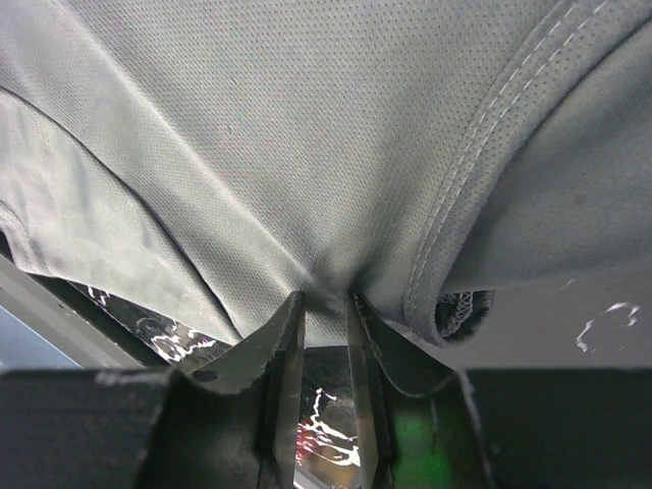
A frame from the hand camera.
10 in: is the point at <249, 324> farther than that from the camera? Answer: No.
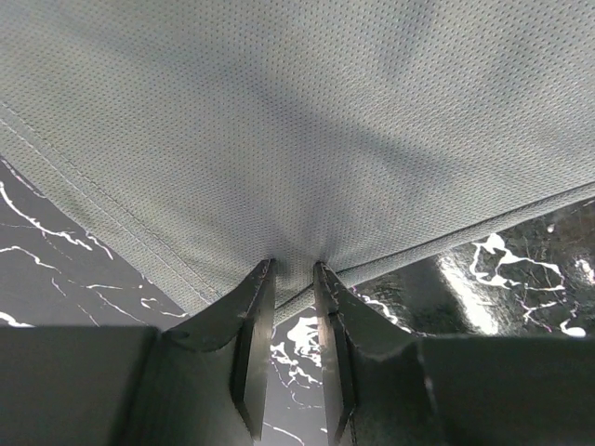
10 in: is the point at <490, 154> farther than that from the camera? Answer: No.
